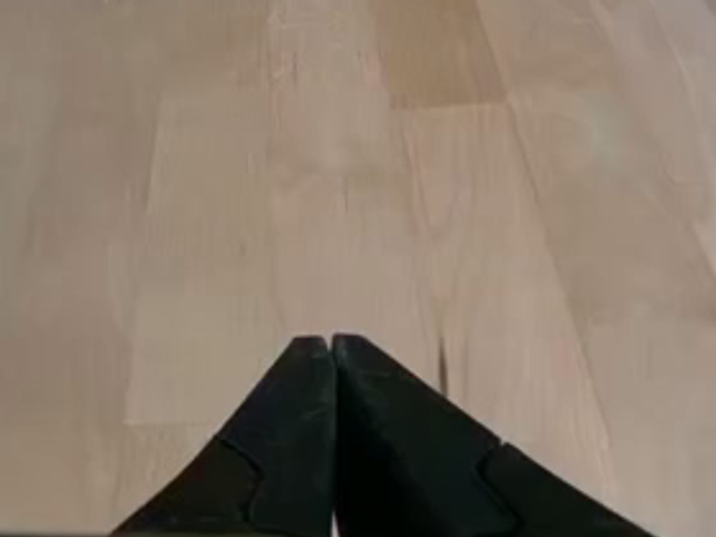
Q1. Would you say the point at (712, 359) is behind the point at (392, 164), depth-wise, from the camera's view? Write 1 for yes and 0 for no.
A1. 0

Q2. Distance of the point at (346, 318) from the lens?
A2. 0.270 m

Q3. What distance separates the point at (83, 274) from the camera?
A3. 0.282 m

